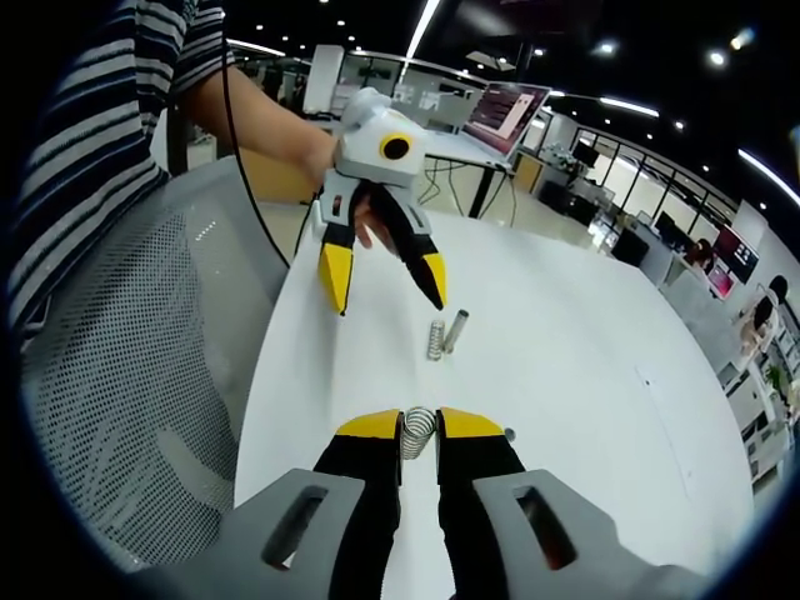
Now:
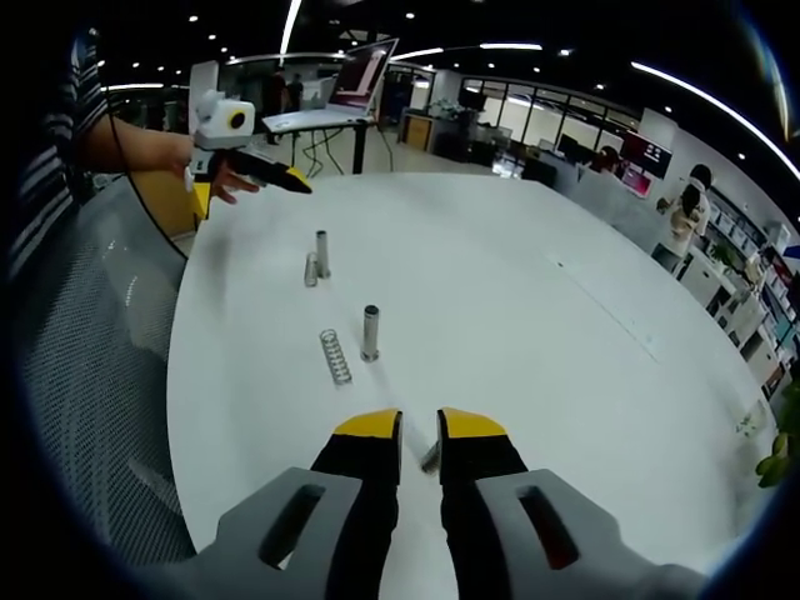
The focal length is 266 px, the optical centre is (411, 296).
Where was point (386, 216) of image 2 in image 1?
[510, 288]
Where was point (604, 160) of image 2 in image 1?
[699, 254]
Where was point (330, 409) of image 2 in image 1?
[430, 504]
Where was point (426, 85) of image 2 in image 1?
[542, 126]
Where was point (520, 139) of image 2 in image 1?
[621, 205]
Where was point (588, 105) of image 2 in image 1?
[690, 184]
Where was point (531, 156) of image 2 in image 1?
[628, 226]
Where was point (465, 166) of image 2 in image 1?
[565, 221]
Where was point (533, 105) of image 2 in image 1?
[639, 172]
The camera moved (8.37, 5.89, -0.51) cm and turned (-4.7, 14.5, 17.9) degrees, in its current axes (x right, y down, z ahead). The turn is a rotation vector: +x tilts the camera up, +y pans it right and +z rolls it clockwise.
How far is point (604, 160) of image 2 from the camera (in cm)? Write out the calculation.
Match in image 1: (699, 254)
Lens distortion: too large to triangulate
Depth by eye ~ 156.1 cm
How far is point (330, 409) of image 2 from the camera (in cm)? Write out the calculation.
Match in image 1: (430, 504)
Lens distortion: too large to triangulate
Depth by eye ~ 18.7 cm
